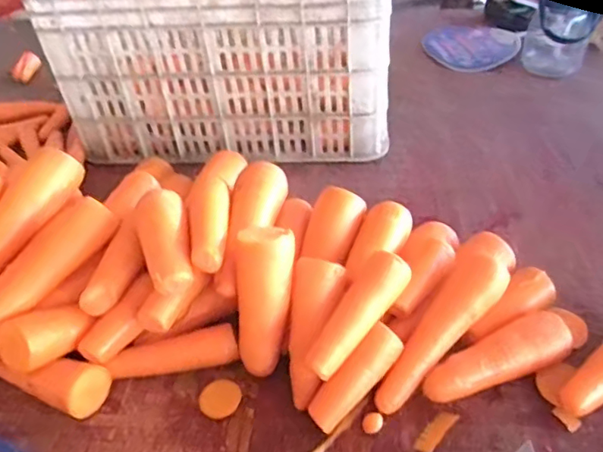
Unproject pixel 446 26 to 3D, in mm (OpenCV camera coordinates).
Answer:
(345, -476, 1252)

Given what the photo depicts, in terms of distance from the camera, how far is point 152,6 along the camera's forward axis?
71.5 centimetres

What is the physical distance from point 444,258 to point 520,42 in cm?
70.0

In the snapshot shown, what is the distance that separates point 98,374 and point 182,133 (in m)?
0.419

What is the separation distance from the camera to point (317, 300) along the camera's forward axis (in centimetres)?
52.5

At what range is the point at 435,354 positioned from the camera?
0.517 metres

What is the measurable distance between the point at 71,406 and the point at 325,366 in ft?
0.800

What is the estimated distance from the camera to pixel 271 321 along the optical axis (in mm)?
531

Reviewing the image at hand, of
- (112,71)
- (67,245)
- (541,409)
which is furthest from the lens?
(112,71)

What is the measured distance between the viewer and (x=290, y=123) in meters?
0.812

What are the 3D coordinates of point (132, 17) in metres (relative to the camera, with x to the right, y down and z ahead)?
(-0.226, -0.280, 0.724)

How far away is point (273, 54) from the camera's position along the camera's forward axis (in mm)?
746

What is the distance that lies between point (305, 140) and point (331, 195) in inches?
9.79

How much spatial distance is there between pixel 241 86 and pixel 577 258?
1.680 feet

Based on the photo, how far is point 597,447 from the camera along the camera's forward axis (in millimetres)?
472

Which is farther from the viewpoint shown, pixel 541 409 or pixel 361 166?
pixel 361 166

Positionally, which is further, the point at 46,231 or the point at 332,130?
the point at 332,130

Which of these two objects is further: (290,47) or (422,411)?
(290,47)

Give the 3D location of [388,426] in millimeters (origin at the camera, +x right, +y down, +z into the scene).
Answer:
(84, 192, 507)

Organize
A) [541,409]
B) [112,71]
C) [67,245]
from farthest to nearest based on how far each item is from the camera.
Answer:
[112,71] → [67,245] → [541,409]

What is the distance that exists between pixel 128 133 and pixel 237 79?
20.4cm

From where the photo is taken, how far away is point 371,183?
0.790 metres

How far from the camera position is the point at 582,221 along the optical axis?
27.26 inches
